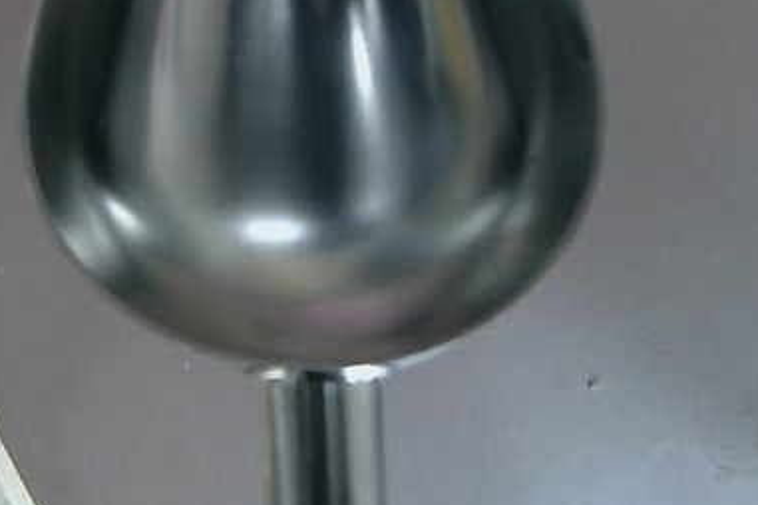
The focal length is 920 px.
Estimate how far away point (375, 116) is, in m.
0.126
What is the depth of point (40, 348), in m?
0.409
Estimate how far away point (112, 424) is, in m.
0.425
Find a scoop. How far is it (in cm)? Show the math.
Position in the image: (303, 72)
Endpoints: (32, 172), (595, 158)
Span in the image = √((595 − 32)² + (172 − 158)²) = 563 px
Physical span ≈ 8.4 cm
Distance = focal length × physical span ÷ span in the image = 920 × 8.4 ÷ 563 = 13.7 cm
